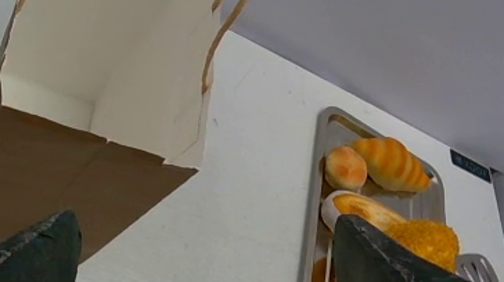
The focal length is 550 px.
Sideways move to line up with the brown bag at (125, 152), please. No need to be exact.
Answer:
left: 5 centimetres
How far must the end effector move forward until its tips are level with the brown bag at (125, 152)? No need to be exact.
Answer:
11 centimetres
